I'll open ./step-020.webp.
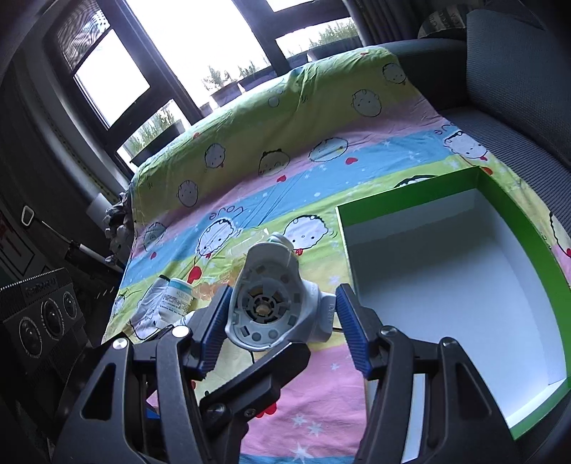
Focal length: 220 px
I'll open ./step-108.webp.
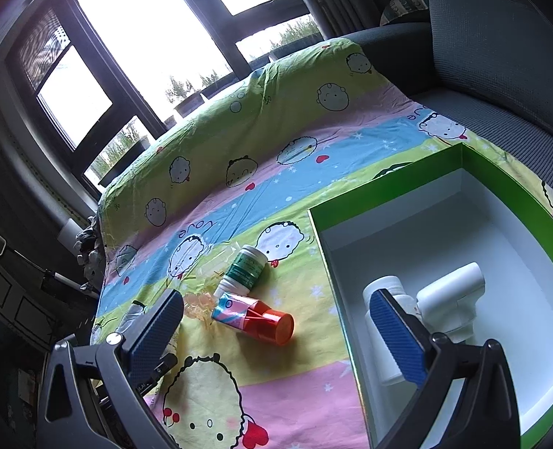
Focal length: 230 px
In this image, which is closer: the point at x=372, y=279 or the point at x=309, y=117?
the point at x=372, y=279
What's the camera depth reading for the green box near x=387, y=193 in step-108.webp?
roughly 21.1 centimeters
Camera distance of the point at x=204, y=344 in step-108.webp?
roughly 25.7 centimeters
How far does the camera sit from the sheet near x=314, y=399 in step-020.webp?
roughly 17.1 centimeters
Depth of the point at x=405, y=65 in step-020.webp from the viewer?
roughly 40.6 centimeters
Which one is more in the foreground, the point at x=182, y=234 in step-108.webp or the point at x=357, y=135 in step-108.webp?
the point at x=357, y=135 in step-108.webp
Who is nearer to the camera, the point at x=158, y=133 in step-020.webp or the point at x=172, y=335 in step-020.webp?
the point at x=172, y=335 in step-020.webp
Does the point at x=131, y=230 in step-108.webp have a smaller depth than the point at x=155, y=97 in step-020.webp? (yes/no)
yes
